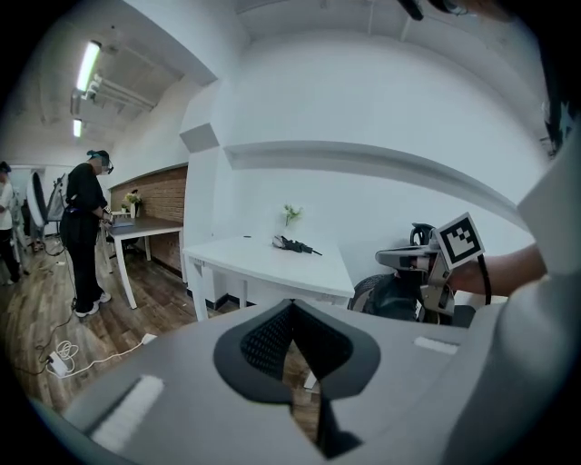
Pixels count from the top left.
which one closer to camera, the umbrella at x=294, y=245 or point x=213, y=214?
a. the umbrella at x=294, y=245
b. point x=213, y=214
a.
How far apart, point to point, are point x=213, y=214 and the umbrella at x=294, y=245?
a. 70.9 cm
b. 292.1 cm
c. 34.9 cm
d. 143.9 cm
a.
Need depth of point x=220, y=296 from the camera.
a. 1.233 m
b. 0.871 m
a.
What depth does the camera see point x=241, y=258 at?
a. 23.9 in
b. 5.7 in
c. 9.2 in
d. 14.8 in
a.
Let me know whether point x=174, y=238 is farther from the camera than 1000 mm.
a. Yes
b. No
a.
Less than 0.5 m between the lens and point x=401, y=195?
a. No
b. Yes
a.
